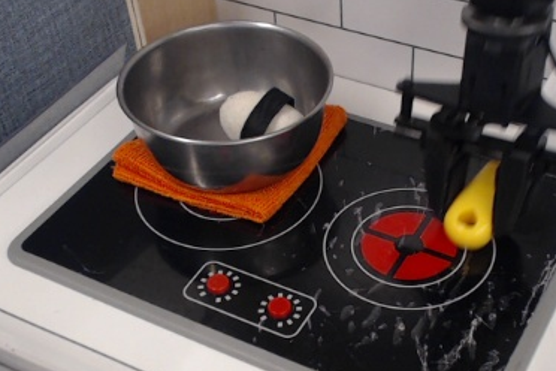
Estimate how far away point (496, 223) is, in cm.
46.6
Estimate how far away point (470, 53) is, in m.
0.428
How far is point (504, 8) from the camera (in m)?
0.410
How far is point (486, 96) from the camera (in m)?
0.435
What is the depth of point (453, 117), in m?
0.461
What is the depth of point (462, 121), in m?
0.470
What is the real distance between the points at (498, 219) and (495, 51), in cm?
8.7
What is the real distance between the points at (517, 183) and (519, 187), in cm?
0.2
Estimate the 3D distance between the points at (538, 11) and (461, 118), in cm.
7.3
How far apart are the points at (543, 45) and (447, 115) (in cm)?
5.7
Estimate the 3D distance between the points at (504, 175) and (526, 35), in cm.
7.1
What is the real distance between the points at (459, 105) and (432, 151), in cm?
2.9
